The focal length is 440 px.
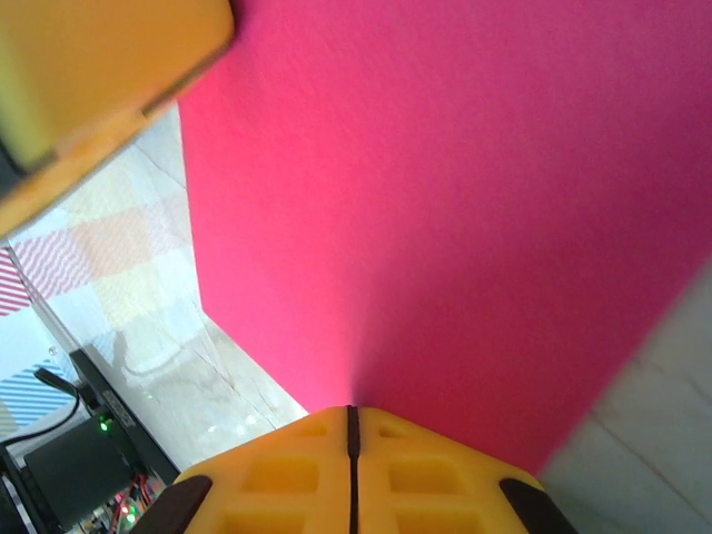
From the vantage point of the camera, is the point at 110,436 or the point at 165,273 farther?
the point at 110,436

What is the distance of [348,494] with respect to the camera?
0.061 meters

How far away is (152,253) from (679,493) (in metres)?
0.144

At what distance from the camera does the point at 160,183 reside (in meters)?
0.118

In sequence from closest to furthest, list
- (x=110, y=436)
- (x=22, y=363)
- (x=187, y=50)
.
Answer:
(x=187, y=50)
(x=110, y=436)
(x=22, y=363)

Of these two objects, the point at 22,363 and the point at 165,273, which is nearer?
the point at 165,273

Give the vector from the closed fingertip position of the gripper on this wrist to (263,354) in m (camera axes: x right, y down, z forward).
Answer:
(-0.025, -0.012, 0.023)

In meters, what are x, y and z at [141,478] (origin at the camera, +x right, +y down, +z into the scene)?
(-0.157, 0.158, 0.325)

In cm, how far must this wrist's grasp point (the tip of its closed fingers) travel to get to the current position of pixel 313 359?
1.8

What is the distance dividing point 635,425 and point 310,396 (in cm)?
7.1

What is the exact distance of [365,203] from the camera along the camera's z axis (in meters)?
0.066

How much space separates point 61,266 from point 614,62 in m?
0.324

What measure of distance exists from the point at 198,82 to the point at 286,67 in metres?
0.028

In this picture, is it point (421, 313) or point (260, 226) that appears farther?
point (260, 226)

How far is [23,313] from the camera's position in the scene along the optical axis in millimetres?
506

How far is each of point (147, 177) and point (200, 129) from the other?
0.133 ft

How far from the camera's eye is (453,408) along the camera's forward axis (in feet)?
0.235

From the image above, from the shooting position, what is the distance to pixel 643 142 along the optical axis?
39mm

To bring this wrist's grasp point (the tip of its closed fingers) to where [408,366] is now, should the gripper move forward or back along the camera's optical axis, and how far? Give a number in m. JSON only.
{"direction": "back", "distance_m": 0.018}

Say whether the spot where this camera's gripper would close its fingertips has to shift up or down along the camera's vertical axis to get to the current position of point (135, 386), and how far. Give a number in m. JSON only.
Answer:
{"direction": "down", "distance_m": 0.039}

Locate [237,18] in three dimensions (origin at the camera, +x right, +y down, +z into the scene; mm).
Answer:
(-18, -40, 70)

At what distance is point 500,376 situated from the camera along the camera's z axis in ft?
0.204

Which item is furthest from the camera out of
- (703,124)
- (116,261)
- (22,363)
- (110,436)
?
(22,363)

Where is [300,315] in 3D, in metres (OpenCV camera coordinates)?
(-0.011, 0.010, 0.094)

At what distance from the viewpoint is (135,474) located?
1.052ft

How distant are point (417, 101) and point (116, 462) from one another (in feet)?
1.157

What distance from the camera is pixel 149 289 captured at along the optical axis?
0.541 ft
